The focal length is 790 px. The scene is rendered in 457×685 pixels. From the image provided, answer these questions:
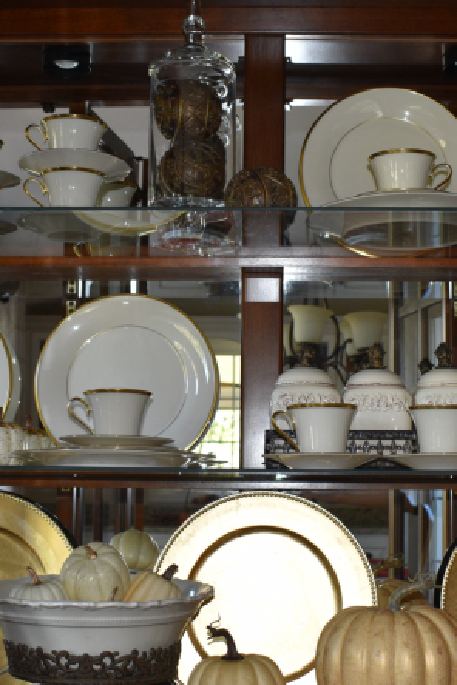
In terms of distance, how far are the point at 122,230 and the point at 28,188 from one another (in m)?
0.23

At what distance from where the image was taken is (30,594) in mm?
918

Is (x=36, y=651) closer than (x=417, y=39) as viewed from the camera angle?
Yes

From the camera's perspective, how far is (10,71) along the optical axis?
52.1 inches

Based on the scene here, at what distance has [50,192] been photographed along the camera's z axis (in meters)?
1.10

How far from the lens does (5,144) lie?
1.29 metres

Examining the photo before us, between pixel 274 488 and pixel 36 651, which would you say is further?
pixel 274 488

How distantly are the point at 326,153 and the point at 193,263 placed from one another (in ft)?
0.95

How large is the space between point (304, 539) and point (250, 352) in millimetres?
287

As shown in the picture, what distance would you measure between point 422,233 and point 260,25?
0.44 m

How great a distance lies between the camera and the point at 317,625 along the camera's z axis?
107 centimetres

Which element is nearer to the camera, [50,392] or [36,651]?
[36,651]

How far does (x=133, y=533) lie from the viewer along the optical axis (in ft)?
3.87

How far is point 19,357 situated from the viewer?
1.24 m

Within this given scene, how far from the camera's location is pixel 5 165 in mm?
1265

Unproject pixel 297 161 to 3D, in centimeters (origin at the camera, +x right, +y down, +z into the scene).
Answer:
(11, -29, 124)

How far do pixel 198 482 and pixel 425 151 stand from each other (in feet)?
1.77

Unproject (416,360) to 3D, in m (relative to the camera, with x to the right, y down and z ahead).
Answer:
(0.29, 0.03, 1.22)

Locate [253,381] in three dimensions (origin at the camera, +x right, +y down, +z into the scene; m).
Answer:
(0.04, 0.06, 1.18)

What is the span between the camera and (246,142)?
1.23 metres

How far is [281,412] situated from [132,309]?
12.7 inches
